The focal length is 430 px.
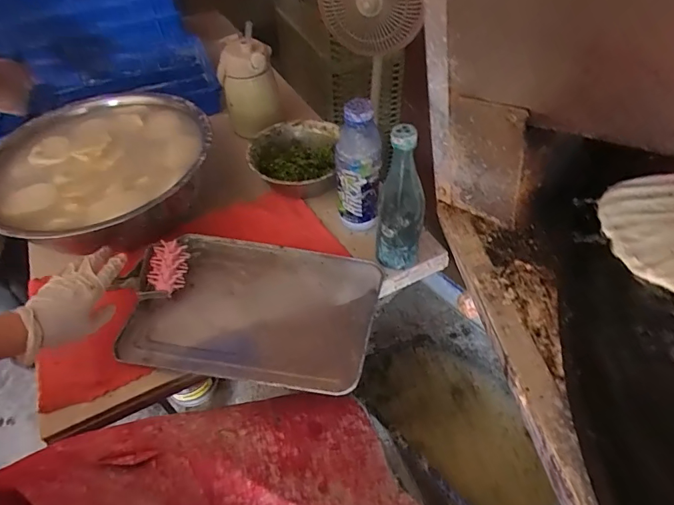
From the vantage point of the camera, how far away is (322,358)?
550 mm

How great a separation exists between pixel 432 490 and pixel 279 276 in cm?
41.5

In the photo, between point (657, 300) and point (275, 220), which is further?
point (275, 220)

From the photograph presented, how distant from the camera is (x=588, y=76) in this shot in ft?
1.284

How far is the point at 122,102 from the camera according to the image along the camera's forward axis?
823 mm

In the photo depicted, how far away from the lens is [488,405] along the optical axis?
0.799m

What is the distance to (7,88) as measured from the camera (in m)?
0.822

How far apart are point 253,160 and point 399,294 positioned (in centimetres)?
42.2

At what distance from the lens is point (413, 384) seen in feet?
2.733

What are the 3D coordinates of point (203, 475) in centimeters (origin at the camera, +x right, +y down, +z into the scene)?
(-14.5, 24.1, 46.5)

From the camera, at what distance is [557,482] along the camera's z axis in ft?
1.405

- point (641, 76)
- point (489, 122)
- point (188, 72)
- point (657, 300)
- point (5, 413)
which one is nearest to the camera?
point (641, 76)

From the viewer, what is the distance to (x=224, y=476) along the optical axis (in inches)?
18.52

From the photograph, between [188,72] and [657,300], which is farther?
[188,72]

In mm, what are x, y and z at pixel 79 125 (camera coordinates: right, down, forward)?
(-478, -236, 793)

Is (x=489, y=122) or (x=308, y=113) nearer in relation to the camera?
(x=489, y=122)

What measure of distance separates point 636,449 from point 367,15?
36.62 inches

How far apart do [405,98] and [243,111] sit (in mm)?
799

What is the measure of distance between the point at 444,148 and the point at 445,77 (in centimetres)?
9.7

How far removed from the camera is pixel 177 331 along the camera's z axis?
0.608 metres

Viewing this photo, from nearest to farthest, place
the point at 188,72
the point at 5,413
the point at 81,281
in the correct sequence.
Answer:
the point at 81,281
the point at 188,72
the point at 5,413

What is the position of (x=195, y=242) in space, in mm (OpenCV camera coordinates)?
(-235, -16, 711)

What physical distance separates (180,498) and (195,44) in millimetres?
1009
